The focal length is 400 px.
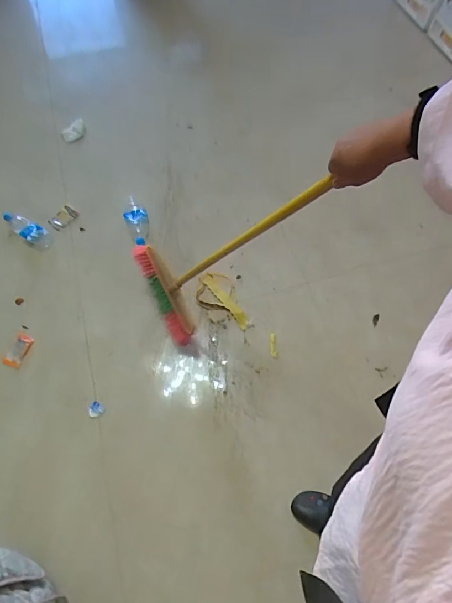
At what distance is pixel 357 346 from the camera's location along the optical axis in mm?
1416

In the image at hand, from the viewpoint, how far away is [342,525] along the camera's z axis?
38.9cm

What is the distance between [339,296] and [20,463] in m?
1.205

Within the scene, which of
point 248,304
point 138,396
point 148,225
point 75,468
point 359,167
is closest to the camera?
point 359,167

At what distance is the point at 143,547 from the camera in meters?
1.156

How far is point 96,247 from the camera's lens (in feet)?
5.452

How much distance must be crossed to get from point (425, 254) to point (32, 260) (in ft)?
4.982

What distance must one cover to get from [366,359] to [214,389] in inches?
21.14

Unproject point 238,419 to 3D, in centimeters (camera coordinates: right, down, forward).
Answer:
(4.3, 39.0, 132.7)

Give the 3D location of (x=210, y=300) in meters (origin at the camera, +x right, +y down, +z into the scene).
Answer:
(-0.057, -0.003, 1.518)

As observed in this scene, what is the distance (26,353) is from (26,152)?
3.173ft

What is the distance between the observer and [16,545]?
111.0cm

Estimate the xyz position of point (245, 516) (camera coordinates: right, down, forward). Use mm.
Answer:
(60, 652, 1218)

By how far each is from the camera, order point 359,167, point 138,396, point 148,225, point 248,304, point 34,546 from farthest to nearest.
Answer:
point 148,225 > point 248,304 > point 138,396 > point 34,546 > point 359,167

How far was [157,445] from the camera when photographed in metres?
1.291

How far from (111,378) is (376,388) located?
901mm

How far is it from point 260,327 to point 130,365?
1.567 ft

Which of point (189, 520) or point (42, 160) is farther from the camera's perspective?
point (42, 160)

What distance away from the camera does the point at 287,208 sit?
0.740m

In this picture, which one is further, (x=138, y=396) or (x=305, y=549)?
(x=138, y=396)

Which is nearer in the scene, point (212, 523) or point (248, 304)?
point (212, 523)

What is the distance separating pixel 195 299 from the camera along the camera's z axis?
60.11 inches

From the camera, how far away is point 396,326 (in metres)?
1.453
